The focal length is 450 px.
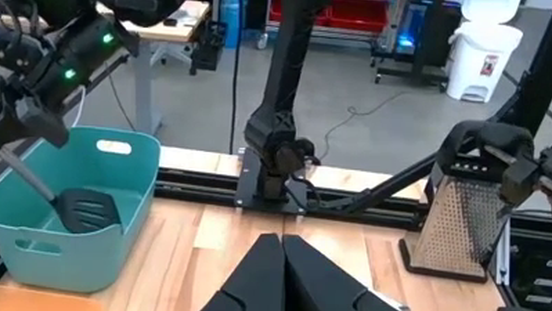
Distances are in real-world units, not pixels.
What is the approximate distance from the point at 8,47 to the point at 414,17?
13.128ft

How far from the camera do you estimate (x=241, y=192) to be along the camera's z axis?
2.603 ft

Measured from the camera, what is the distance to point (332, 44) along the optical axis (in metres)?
4.564

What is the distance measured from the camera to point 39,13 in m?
0.453

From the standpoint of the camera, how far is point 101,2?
0.481m

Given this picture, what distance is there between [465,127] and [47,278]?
593 mm

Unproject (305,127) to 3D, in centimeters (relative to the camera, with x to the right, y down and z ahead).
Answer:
(18.7, -18.2, 305.8)

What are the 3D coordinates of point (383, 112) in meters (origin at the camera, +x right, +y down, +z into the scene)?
(0.791, -0.313, 3.426)

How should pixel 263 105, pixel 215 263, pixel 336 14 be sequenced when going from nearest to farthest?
pixel 215 263, pixel 263 105, pixel 336 14

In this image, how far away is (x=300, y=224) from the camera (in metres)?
0.773

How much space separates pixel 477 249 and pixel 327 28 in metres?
4.003

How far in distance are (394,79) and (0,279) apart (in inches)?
153.42

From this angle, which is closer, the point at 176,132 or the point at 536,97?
the point at 536,97

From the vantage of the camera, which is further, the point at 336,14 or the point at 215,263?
the point at 336,14

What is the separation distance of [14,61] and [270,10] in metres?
4.184

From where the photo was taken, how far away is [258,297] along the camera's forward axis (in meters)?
0.071

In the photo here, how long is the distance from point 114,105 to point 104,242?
8.712ft

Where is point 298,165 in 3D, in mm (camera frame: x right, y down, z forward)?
(35, 17, 756)

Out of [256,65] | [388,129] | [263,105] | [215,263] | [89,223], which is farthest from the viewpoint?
[256,65]

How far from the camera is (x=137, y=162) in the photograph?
756 millimetres

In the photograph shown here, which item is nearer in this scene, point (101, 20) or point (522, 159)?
point (101, 20)

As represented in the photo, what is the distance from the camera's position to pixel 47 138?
446 millimetres

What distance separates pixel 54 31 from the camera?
1.582ft
